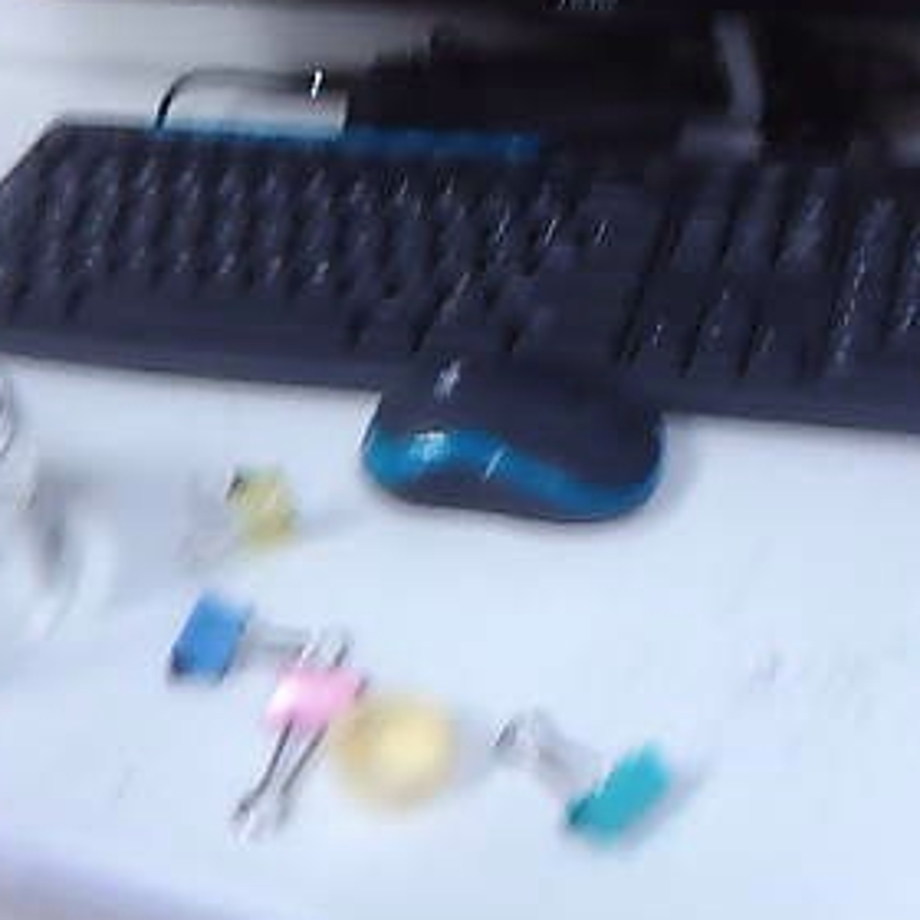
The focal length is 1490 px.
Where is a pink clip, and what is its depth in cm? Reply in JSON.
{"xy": [310, 698], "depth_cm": 41.1}
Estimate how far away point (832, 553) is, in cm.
44.9
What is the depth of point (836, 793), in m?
0.38
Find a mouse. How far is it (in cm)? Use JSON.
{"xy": [533, 441], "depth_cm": 45.7}
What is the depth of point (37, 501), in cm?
50.5
